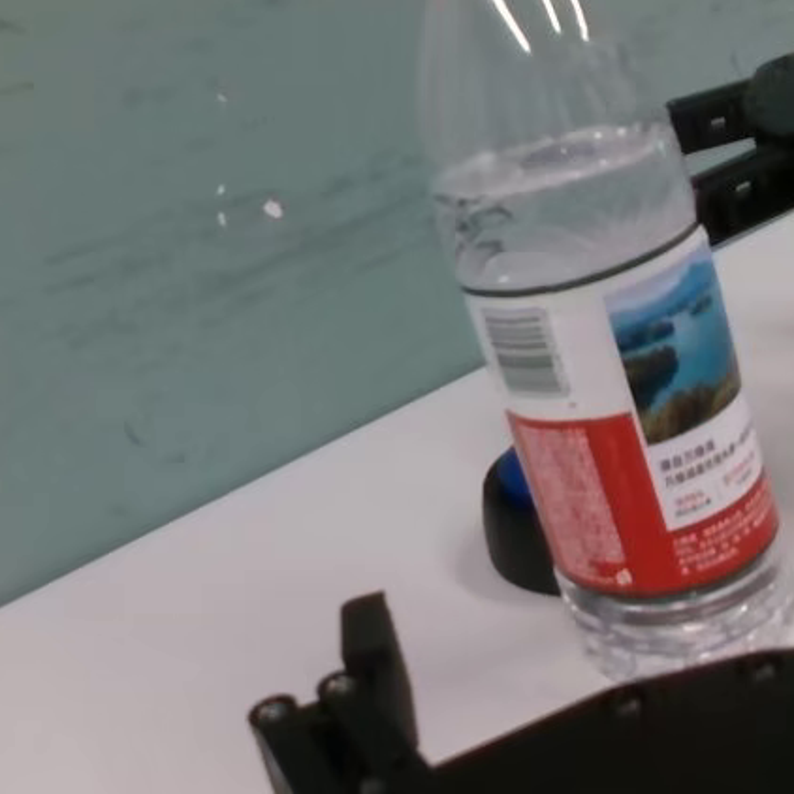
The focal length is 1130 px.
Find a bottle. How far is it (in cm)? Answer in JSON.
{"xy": [571, 230], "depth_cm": 27.3}
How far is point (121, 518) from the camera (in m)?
0.554
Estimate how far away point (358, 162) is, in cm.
57.4
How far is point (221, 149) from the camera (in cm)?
54.3
